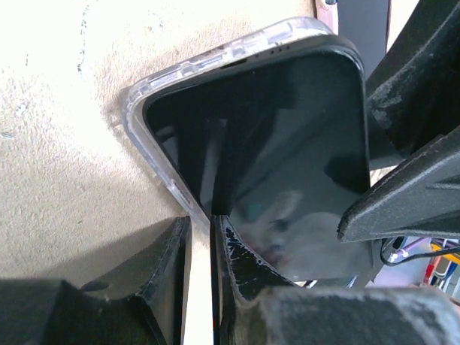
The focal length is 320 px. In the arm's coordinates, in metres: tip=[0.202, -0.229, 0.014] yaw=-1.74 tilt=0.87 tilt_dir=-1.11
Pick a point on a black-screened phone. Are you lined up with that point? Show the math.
Black-screened phone: pixel (263, 149)
Where the gripper would land if lowered vertically: (202, 222)
Error right in the picture ~ 0.003 m
Error up in the picture ~ 0.041 m
Picture right, in the arm's axes = (cos(yaw), sin(yaw)) = (cos(-1.74), sin(-1.74)) = (-0.168, -0.986)
Picture up, in the arm's axes = (-sin(yaw), cos(yaw)) = (0.986, -0.168)
Move = error right * picture right + error up * picture up = 0.003 * (-0.168, -0.986) + 0.041 * (0.986, -0.168) = (0.040, -0.010) m
Goal = tip + move = (0.202, -0.229) + (0.040, -0.010) = (0.242, -0.239) m
Length of the move = sqrt(0.040**2 + (-0.010)**2) = 0.041 m
Lined up (within 0.02 m)? 0.041 >= 0.02, so no
